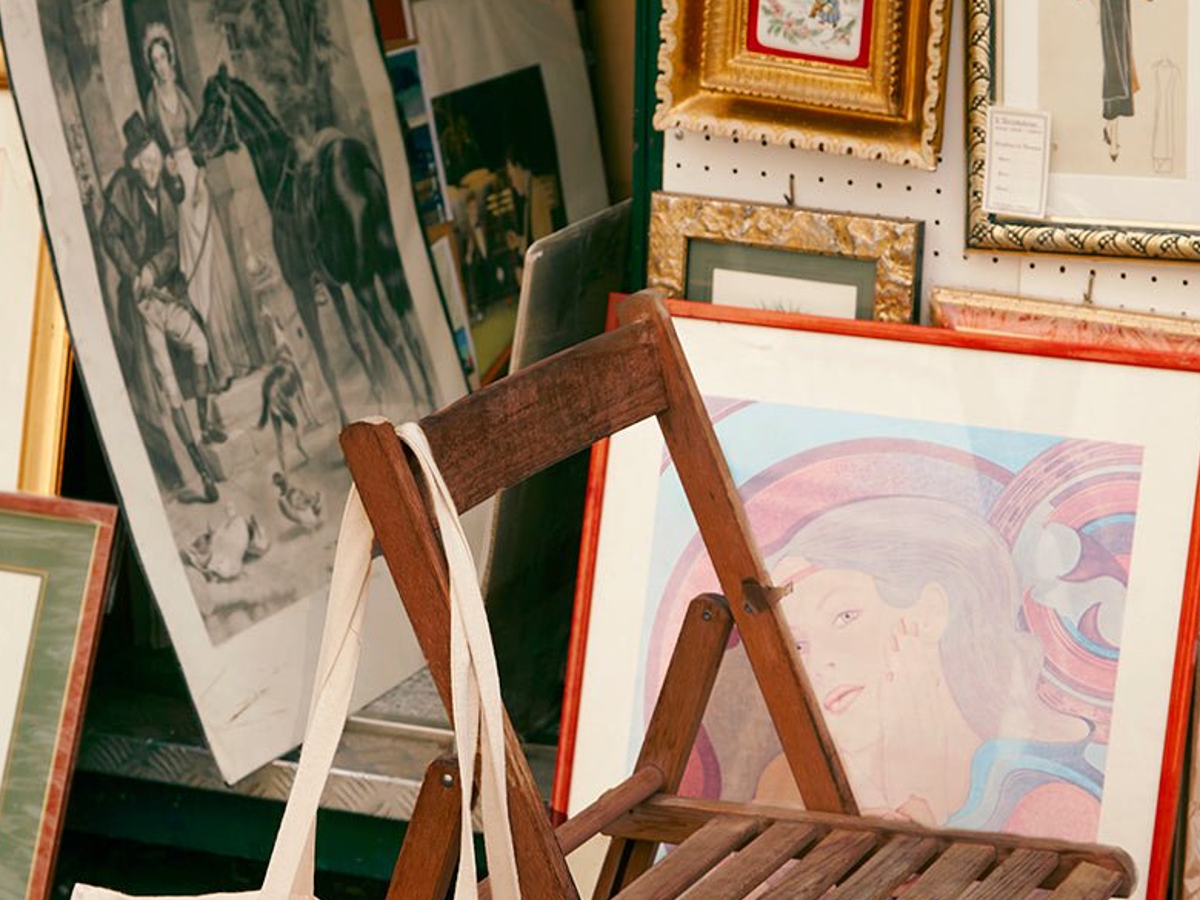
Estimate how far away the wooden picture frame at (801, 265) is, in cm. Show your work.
Opposite edges: (649, 244), (919, 274)
Physical span ≈ 35.4 cm
Span in the image = √((919 - 649)² + (274 - 244)²) = 272 px
Focal length ≈ 2500 px
Depth = focal length · physical span / span in the image = 2500 · 35.4 / 272 = 325.4 cm
